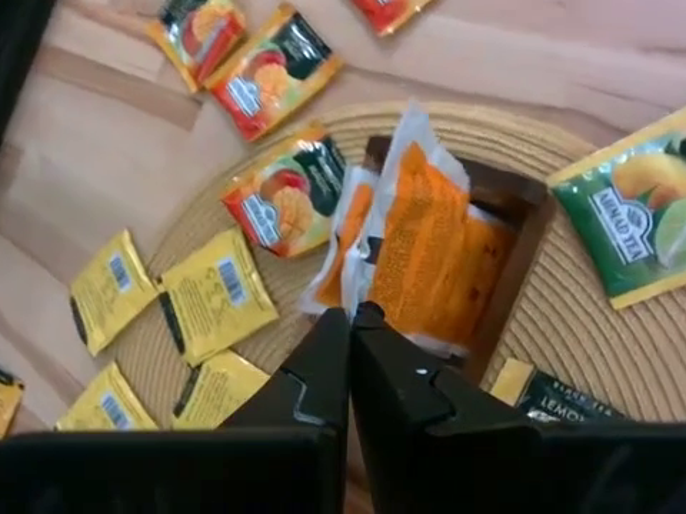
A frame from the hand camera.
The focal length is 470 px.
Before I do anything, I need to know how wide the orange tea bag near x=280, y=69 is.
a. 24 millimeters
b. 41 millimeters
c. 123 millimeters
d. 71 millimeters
d.
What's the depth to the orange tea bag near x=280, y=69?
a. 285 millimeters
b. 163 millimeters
a.
